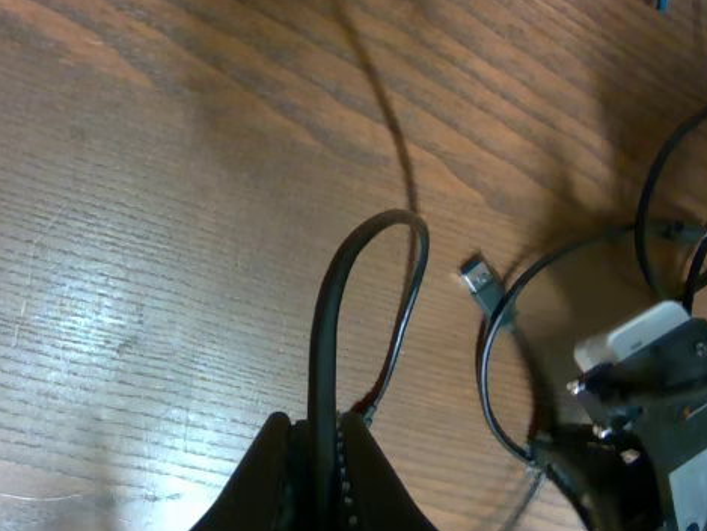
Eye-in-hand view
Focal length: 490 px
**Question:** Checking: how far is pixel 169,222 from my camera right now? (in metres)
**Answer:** Looks like 0.203 metres.

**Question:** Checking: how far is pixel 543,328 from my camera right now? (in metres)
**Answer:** Looks like 0.280 metres.

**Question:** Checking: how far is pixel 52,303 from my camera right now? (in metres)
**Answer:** Looks like 0.196 metres.

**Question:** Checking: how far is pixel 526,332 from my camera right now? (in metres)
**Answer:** Looks like 0.278 metres.

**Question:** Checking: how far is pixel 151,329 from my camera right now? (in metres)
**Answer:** Looks like 0.212 metres.

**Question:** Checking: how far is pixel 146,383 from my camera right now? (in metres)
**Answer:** Looks like 0.218 metres.

